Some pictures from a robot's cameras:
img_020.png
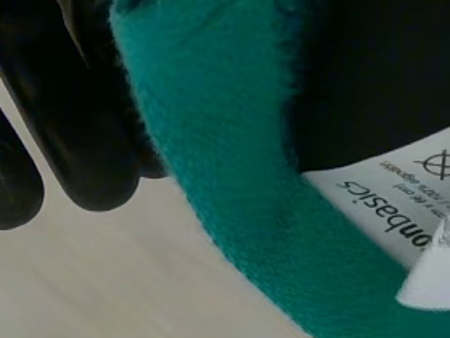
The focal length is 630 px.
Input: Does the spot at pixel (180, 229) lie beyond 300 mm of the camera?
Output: Yes.
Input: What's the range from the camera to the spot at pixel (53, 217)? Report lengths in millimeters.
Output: 526
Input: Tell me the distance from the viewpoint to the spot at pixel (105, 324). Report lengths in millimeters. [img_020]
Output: 525
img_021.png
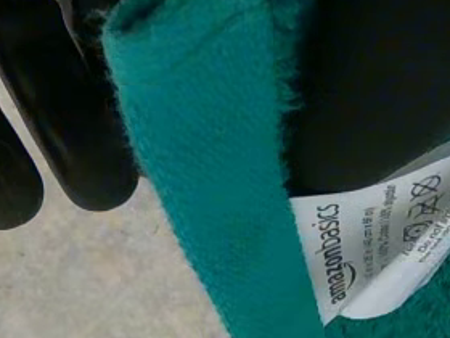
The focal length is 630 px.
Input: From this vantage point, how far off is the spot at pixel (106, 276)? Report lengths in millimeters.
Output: 626
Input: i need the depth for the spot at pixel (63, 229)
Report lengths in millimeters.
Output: 620
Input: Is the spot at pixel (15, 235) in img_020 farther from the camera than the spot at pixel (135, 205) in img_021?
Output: No.
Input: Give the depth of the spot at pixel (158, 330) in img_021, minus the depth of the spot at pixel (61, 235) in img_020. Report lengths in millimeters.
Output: 107
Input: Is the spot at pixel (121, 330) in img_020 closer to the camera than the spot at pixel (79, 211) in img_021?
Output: Yes.
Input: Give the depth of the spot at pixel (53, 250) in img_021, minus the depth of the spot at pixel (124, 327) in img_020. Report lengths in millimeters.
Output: 92
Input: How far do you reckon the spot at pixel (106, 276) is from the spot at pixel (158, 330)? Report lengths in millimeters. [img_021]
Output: 77
